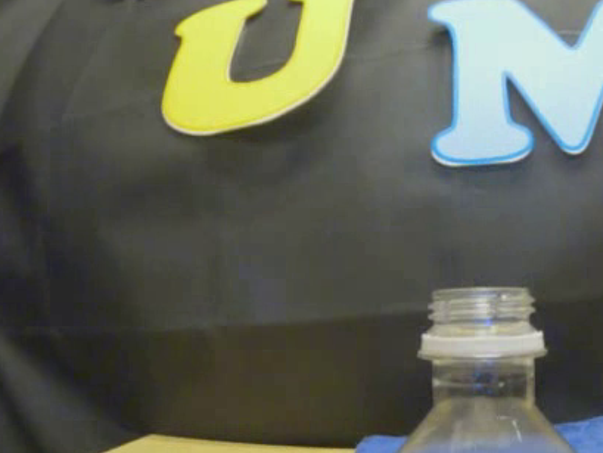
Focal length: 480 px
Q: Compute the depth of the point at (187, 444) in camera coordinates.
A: ~24.8 in.
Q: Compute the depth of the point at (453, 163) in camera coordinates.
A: ~20.6 in.
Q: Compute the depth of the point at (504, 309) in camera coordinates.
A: ~4.1 in.
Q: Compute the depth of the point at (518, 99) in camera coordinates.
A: ~20.3 in.
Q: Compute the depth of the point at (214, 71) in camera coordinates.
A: ~27.4 in.
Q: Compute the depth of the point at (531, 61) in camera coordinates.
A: ~20.4 in.
